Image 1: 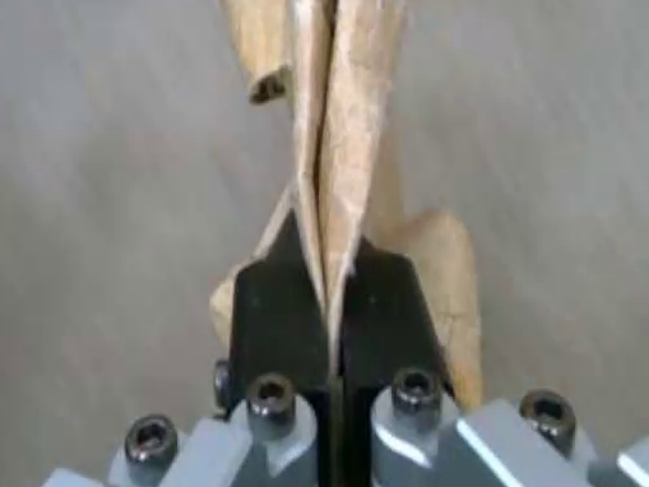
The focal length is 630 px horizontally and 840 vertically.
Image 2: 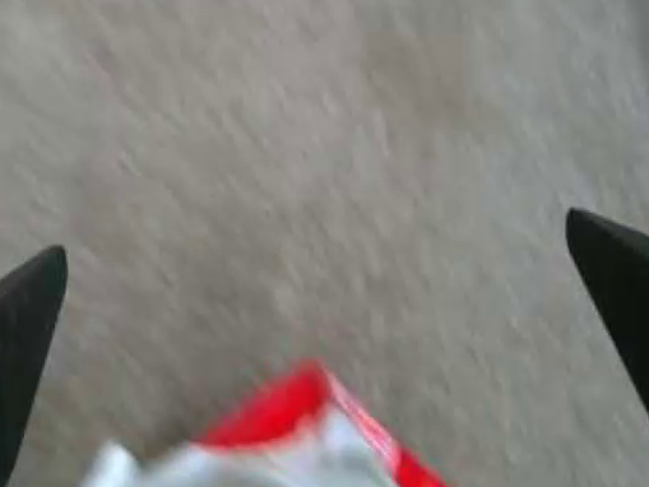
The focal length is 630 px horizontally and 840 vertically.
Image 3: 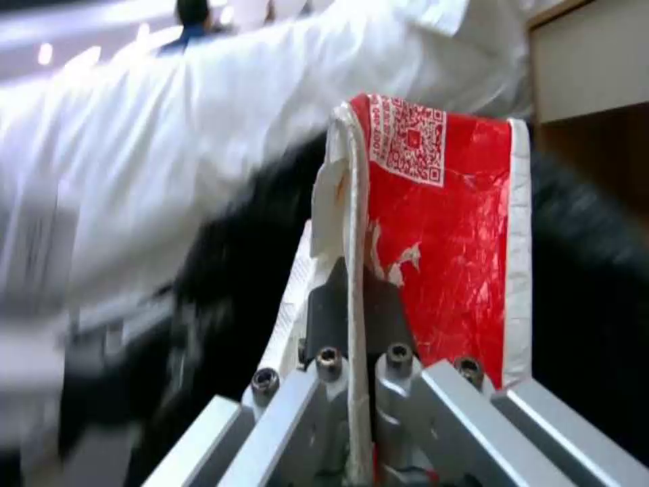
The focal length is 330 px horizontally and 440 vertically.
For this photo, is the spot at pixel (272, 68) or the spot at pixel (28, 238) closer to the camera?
spot at pixel (28, 238)
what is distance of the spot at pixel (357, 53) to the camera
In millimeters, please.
571
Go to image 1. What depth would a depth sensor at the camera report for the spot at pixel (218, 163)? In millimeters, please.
378
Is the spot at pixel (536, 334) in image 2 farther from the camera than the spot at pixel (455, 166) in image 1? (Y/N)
N
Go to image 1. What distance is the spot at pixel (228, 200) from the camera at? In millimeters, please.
364
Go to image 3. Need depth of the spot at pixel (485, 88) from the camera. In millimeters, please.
652
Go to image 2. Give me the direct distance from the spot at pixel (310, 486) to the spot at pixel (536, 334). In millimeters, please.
118
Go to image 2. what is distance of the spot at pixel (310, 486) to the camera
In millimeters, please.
150
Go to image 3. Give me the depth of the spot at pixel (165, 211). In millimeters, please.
478
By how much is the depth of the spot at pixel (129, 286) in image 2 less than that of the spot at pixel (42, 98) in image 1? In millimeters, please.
270
